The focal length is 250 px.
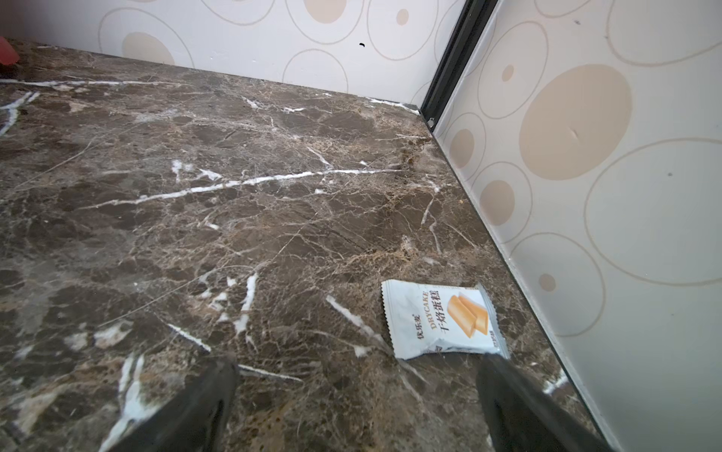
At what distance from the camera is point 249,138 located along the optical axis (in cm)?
27.0

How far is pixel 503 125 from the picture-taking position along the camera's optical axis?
33.8cm

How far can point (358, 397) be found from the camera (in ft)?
0.505

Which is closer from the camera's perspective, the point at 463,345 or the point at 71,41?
the point at 463,345

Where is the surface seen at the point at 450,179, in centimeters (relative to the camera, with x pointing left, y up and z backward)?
(-11.3, 5.1, -31.5)

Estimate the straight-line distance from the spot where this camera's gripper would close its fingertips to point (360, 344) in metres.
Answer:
0.082

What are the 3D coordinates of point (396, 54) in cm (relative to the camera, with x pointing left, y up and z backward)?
(-5.8, 24.9, -39.8)

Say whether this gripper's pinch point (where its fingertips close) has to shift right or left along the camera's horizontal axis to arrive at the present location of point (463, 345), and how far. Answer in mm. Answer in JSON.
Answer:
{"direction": "right", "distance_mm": 72}

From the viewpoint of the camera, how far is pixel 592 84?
9.61 inches

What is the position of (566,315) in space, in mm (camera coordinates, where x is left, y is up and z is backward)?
(-213, -87, -260)

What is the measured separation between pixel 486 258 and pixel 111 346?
28.6cm

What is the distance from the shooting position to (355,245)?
0.221 m

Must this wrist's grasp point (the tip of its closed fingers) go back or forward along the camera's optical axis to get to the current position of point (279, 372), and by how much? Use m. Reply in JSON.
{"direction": "forward", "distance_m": 0.057}

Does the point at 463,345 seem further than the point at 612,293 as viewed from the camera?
No

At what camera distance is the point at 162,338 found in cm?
14.7

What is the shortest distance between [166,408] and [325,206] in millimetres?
184

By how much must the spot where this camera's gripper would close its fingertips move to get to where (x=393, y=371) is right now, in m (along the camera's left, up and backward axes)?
(-0.022, -0.041, -0.073)

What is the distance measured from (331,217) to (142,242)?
140mm

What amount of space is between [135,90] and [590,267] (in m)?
0.494

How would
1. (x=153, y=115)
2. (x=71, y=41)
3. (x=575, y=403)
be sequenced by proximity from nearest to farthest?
(x=575, y=403) → (x=153, y=115) → (x=71, y=41)

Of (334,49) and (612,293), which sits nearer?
(612,293)

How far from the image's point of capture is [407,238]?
0.241 metres

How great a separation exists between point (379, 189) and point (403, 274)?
3.75 inches

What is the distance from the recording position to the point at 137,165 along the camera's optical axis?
0.215 m

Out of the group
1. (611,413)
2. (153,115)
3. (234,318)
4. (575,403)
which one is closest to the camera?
(234,318)

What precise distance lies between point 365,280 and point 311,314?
0.162 feet

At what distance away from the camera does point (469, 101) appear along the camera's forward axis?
1.307 feet
